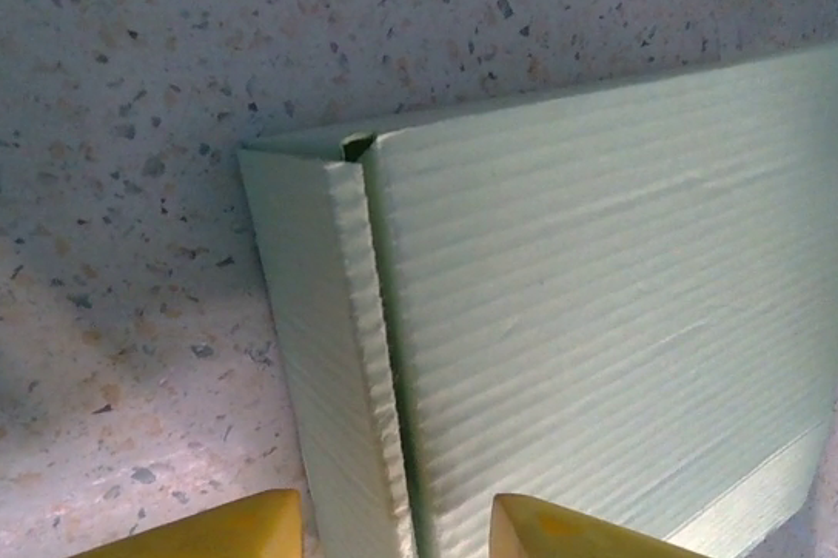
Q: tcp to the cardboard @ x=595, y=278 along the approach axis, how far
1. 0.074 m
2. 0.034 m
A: 2
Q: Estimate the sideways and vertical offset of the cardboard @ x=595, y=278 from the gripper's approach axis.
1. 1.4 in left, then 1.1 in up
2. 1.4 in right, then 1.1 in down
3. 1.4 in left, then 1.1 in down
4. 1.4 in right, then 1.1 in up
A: 4
